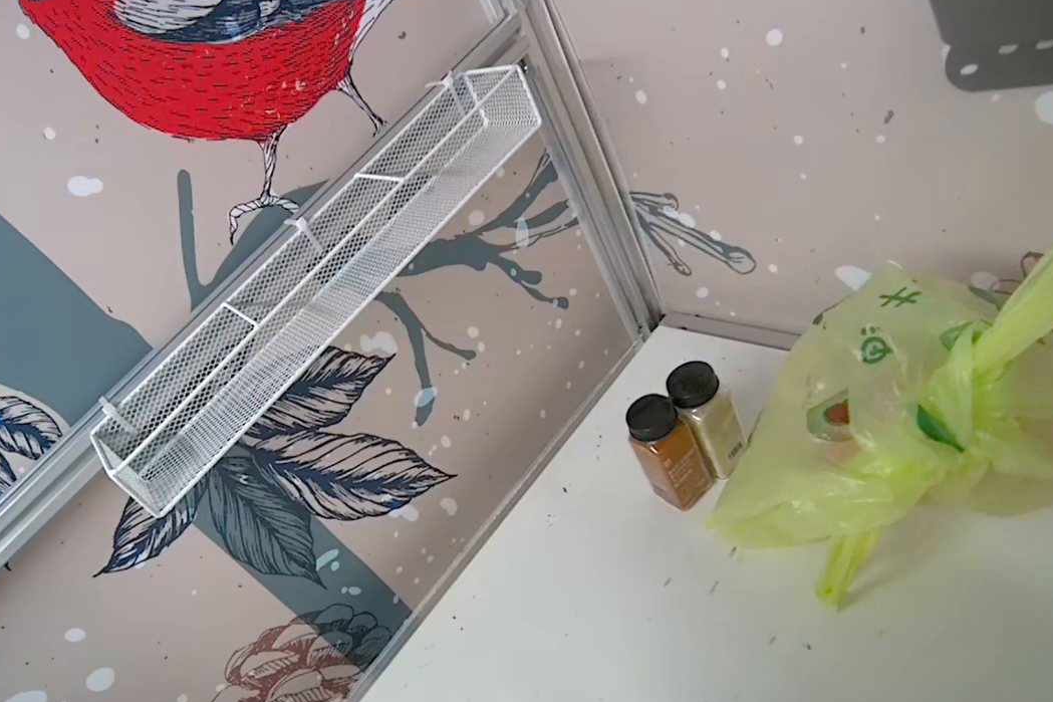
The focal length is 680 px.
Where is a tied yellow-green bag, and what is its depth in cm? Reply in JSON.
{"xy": [937, 401], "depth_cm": 38.4}
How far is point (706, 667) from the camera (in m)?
0.55
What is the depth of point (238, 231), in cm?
58.9
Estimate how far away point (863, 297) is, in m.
0.42
